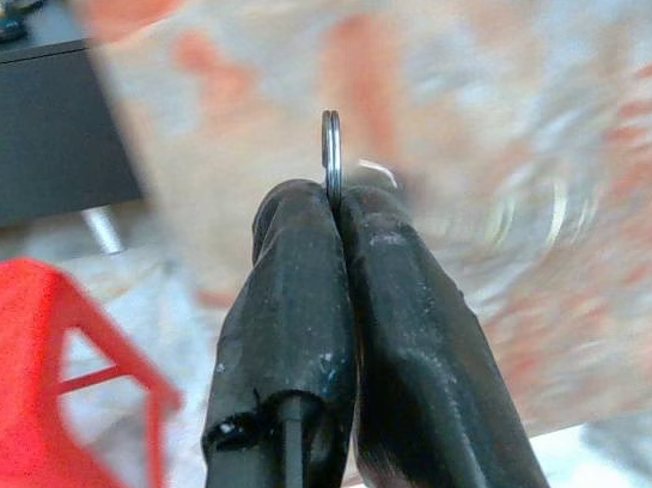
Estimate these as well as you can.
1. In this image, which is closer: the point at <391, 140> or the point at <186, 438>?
the point at <391, 140>
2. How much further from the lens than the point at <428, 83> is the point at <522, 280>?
0.118 meters
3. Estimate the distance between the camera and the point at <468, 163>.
0.282 meters
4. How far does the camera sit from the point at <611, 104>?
0.278 meters
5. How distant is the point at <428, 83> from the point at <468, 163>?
0.059 meters
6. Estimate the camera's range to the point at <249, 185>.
0.261 meters
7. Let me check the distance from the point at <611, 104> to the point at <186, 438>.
0.865 meters
